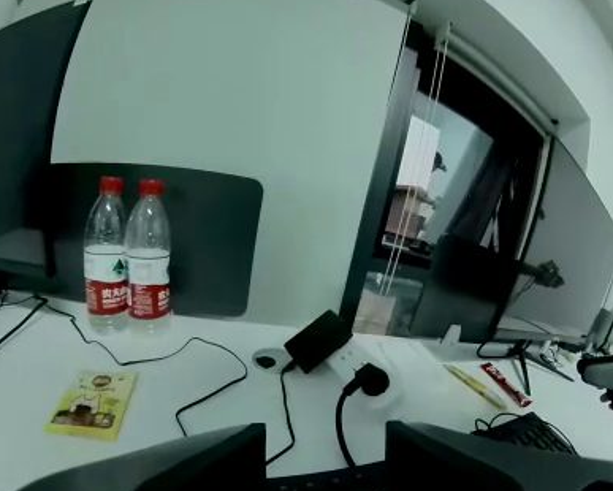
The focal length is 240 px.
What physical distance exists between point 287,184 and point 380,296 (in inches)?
19.49

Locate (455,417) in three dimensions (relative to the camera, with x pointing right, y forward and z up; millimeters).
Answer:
(203, 231, -223)

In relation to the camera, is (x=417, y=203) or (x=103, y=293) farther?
(x=417, y=203)

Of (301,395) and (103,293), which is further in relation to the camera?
(103,293)

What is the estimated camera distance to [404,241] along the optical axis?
0.83 m

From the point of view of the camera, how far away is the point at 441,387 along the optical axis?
0.984 feet

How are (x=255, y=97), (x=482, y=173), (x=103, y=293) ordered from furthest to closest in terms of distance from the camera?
(x=482, y=173), (x=255, y=97), (x=103, y=293)

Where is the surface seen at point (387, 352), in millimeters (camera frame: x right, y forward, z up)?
(152, 398, -196)

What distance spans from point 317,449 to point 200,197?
0.37 m

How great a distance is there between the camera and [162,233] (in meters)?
0.31

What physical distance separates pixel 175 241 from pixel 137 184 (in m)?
0.11

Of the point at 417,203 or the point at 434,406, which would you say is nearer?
the point at 434,406

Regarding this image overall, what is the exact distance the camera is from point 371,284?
786 mm

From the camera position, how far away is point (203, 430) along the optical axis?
0.17m

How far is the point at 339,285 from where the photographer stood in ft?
2.15

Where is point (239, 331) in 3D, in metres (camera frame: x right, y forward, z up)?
(-0.115, 0.380, -0.142)

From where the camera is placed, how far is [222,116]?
21.23 inches

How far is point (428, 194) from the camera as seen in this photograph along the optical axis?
87.5cm

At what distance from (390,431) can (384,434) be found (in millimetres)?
183

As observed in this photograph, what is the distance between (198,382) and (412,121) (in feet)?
3.06

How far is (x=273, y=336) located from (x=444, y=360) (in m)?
0.35

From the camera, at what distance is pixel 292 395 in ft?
0.80

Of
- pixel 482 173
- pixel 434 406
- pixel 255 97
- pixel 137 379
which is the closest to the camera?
pixel 137 379
